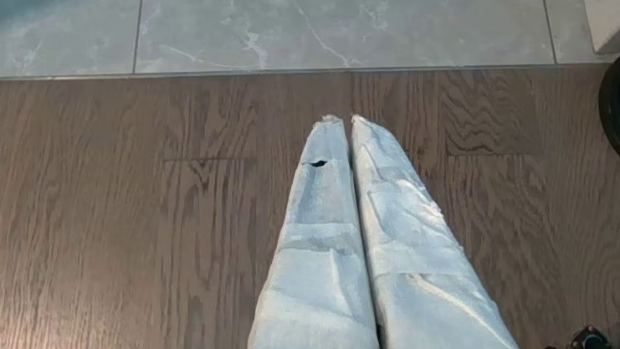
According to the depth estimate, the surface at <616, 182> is 0.737 meters from the camera.
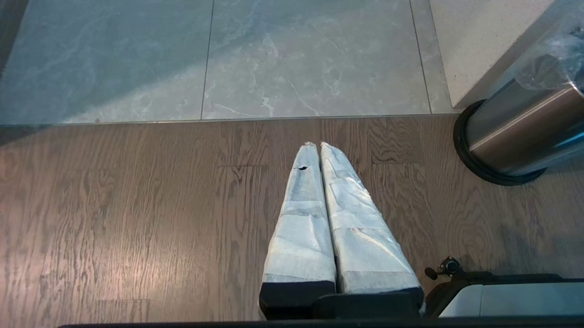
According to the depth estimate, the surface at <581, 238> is 0.672 meters from the camera.
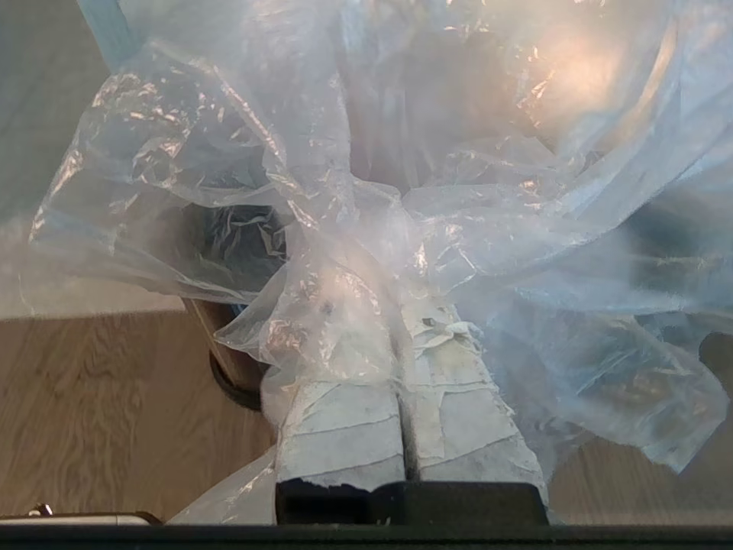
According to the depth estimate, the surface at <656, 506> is 0.702 meters from the camera.
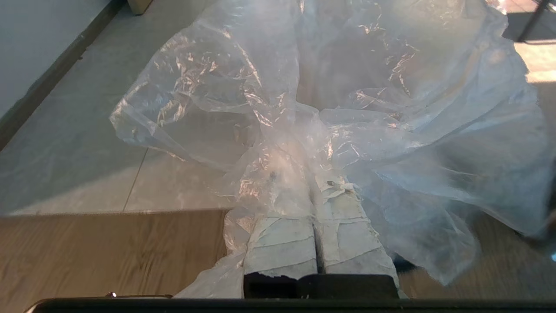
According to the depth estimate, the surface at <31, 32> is 1.262 meters from the camera.
